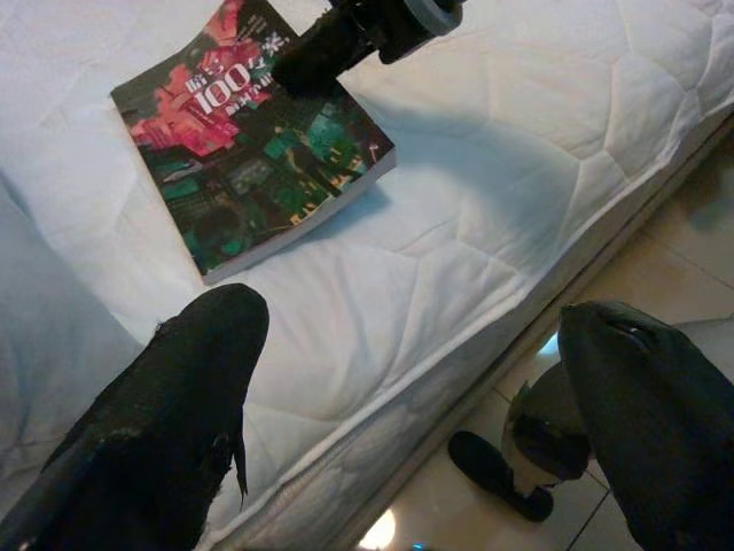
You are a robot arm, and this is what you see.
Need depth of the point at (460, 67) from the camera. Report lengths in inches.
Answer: 16.1 inches.
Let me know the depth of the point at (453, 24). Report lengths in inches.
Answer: 9.7 inches.
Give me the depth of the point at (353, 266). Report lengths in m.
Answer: 0.313 meters.
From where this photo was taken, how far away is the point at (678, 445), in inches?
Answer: 2.6 inches.
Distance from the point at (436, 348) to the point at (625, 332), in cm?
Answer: 26.2 centimeters.
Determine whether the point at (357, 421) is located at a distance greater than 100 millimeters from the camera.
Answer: Yes.
